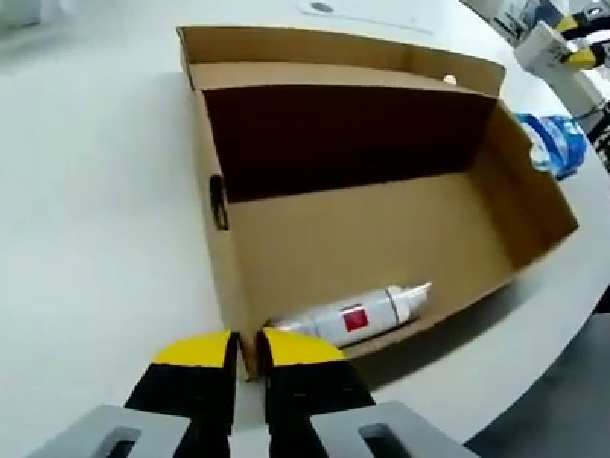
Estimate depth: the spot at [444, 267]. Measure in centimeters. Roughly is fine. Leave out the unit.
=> 26
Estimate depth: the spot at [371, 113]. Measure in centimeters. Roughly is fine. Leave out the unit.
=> 22
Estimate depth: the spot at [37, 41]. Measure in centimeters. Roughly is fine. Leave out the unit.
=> 27
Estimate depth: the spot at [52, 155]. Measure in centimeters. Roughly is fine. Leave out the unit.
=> 21
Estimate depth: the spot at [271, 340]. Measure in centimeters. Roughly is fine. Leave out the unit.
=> 10
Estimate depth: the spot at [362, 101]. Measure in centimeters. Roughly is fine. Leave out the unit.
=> 21
